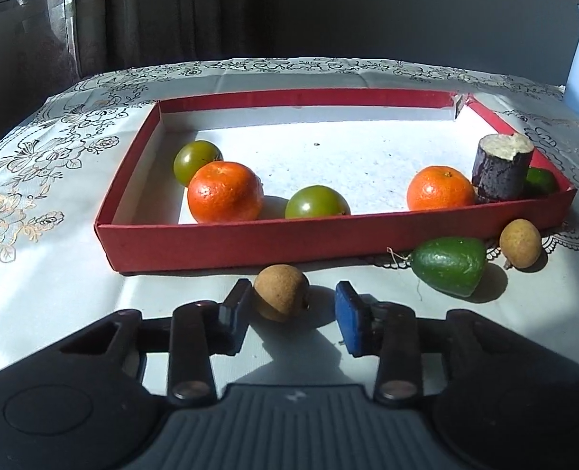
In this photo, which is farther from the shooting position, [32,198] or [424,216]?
[32,198]

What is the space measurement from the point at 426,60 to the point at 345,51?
0.300m

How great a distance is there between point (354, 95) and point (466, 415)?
0.316m

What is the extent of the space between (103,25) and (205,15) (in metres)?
0.331

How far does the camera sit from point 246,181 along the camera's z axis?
190mm

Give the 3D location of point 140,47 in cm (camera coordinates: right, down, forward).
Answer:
(-31.1, -37.9, 60.5)

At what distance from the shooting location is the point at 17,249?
0.187 meters

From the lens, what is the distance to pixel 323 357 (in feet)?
0.481

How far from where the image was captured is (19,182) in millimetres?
249

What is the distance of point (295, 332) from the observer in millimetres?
156

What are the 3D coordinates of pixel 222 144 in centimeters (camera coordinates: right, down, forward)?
(-5.7, -7.6, 28.8)

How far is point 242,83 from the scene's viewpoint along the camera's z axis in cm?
42.8

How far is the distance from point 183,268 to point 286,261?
5.4 centimetres

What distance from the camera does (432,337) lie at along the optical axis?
0.090m

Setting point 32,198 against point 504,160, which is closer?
point 504,160

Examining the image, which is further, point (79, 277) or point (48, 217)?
point (48, 217)

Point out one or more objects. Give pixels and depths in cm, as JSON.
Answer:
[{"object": "brown longan", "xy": [281, 292], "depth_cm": 14.5}, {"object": "green fruit", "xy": [541, 182], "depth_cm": 20.2}, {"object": "dark sugarcane stub", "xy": [500, 168], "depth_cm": 16.6}, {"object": "shallow red box", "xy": [229, 242], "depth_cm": 16.8}]

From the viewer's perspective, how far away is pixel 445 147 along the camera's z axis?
296 millimetres
